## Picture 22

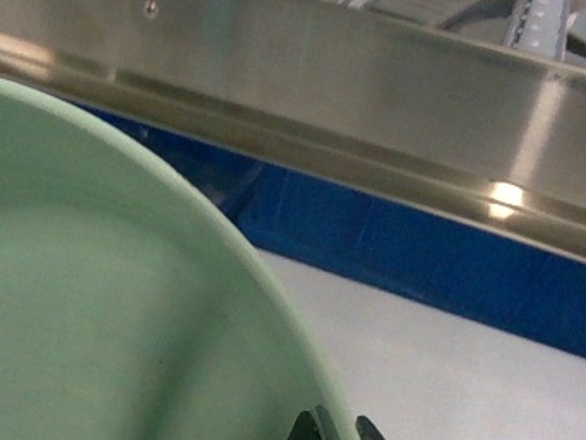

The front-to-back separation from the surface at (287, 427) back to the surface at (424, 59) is 26.0 centimeters.
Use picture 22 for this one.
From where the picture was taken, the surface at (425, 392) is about 40.9 centimeters away.
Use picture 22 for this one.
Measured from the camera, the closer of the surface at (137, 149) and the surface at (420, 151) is the surface at (137, 149).
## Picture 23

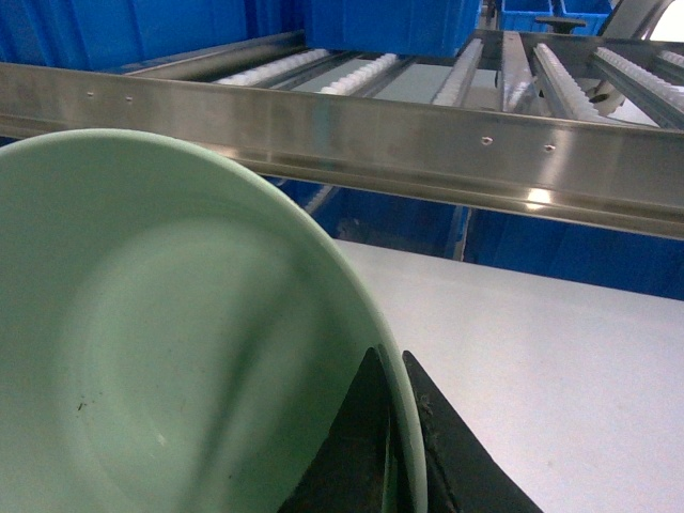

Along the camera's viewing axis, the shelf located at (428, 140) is 43.7 centimeters out.
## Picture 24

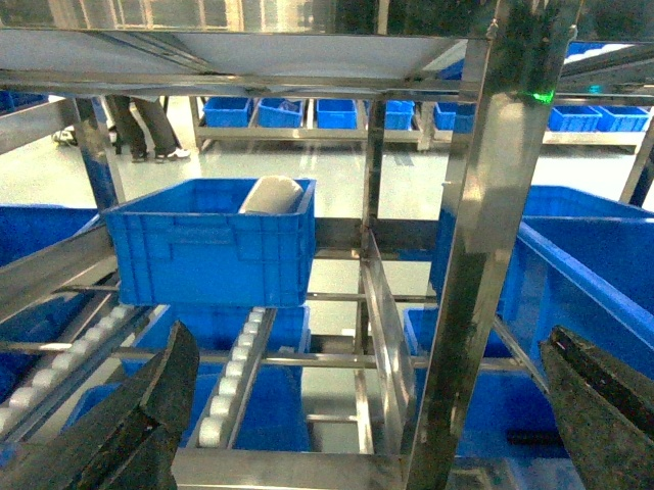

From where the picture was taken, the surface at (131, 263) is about 66.9 centimeters away.
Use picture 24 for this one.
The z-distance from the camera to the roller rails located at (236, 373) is 54.1 centimeters.
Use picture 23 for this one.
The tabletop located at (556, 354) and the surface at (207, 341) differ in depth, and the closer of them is the surface at (207, 341).
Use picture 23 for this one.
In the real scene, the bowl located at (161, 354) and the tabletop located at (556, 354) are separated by 40.0 centimeters, point to point.
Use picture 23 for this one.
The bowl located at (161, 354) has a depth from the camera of 12.3 centimeters.
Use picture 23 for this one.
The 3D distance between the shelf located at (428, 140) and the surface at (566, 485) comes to 32.9 centimeters.
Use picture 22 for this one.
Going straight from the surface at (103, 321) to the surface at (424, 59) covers 28.3 centimeters.
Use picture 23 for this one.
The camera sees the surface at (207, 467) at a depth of 11.9 centimeters.
